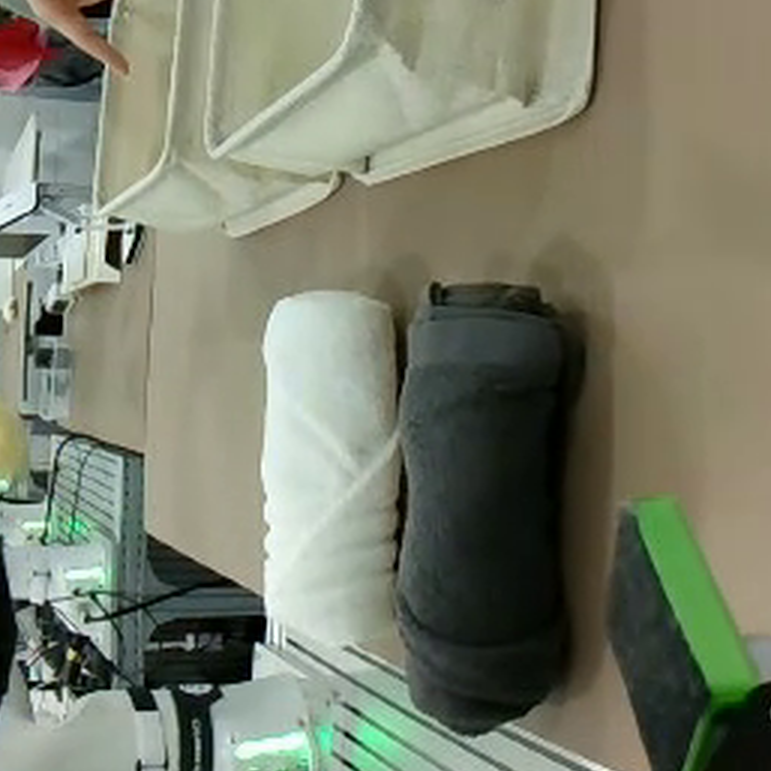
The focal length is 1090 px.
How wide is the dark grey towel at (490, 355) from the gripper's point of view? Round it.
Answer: The physical width of the dark grey towel at (490, 355) comes out to 3 in.
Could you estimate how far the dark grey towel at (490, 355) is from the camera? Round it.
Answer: The depth of the dark grey towel at (490, 355) is 19 in.
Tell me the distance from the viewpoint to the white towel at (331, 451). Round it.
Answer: Measured from the camera, the white towel at (331, 451) is 25 in away.
